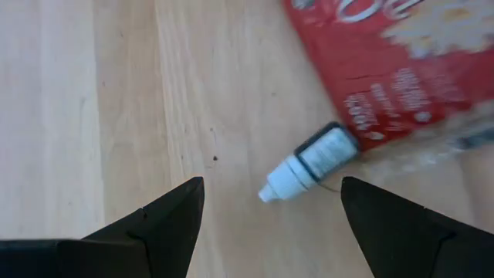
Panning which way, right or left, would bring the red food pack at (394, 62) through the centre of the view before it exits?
right
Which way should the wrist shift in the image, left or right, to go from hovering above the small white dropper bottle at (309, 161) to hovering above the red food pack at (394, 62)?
right
